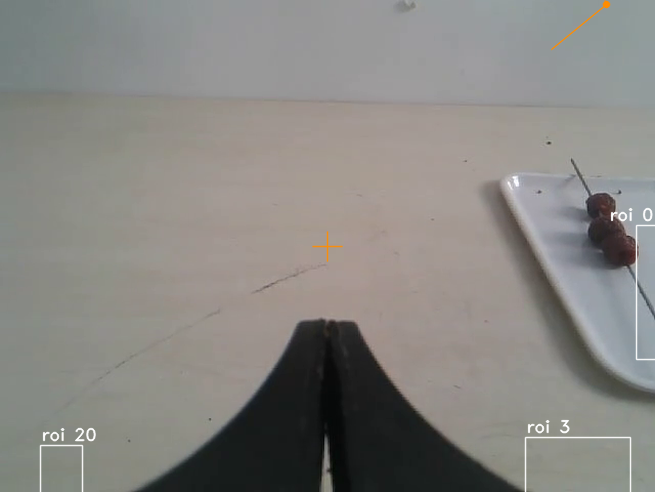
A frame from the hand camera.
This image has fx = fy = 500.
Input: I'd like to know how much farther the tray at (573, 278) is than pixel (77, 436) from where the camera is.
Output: 0.127 m
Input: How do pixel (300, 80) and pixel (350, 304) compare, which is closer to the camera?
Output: pixel (350, 304)
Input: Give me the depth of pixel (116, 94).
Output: 0.658 m
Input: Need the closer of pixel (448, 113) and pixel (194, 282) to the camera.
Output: pixel (194, 282)
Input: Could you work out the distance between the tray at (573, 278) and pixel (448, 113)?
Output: 0.323 m
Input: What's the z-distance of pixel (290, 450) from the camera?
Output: 0.067 m
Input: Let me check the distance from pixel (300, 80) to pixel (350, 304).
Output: 0.384 m
